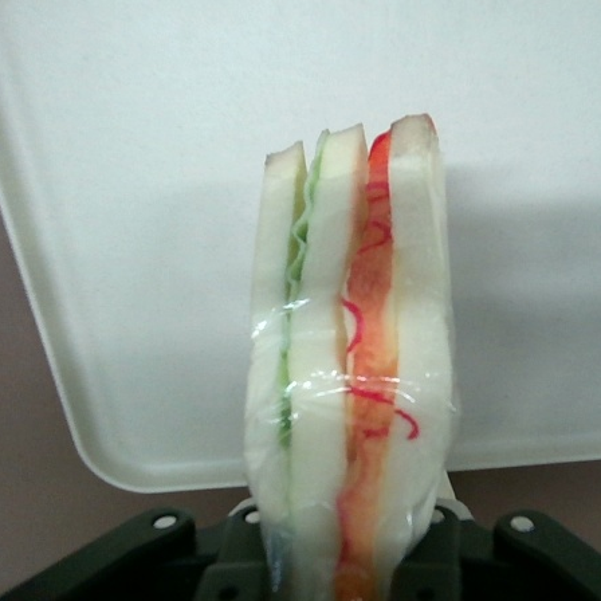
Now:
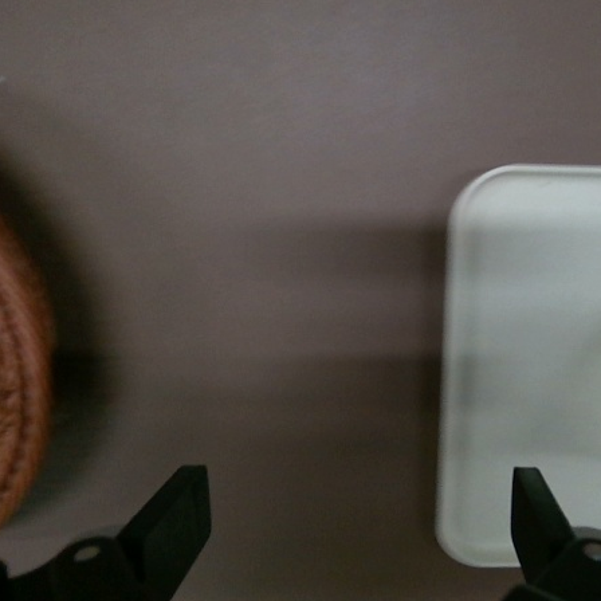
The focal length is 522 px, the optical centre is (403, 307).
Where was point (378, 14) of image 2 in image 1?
out of view
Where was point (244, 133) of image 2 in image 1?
out of view
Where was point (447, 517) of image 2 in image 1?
[95, 436]
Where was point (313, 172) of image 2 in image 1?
out of view
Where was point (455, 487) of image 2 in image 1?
[95, 398]
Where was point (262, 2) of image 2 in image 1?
out of view
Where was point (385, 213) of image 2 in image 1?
out of view
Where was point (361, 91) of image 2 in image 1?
out of view
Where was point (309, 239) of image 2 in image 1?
out of view
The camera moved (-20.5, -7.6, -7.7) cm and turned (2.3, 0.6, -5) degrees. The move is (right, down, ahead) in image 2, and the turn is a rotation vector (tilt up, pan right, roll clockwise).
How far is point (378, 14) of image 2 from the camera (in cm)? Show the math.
In image 1: out of view, so can't triangulate
Depth by eye ≈ 26.9 cm
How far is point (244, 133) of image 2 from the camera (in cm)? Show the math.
In image 1: out of view, so can't triangulate
Depth by eye ≈ 28.3 cm
